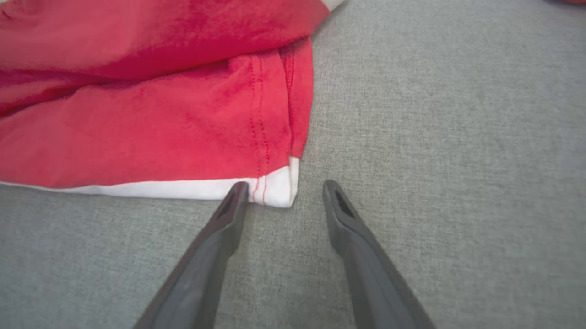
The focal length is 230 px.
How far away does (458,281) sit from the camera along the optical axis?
0.079m

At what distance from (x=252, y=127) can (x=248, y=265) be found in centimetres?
6.6

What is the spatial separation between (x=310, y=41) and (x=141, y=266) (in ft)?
0.528

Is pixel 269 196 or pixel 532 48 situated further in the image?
pixel 532 48

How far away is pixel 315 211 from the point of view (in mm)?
97

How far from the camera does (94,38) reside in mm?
119

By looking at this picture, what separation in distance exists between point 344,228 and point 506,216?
0.215 feet

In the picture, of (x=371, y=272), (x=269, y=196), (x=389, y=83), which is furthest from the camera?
(x=389, y=83)

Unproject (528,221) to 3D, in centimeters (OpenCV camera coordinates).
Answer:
(9.1, 1.5, 8.4)

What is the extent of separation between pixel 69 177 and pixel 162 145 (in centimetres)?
5.5

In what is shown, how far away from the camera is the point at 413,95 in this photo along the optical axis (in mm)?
115

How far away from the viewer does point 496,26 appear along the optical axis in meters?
0.141

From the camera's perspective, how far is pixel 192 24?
11.3 centimetres

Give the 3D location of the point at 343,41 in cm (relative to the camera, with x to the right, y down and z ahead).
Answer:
(3.3, -9.3, 14.8)

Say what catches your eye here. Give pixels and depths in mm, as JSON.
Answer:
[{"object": "garment", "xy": [137, 114], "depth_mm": 130}]

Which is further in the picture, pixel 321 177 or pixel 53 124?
pixel 53 124

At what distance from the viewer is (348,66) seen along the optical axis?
0.438 ft

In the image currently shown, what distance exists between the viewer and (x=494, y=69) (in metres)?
0.119
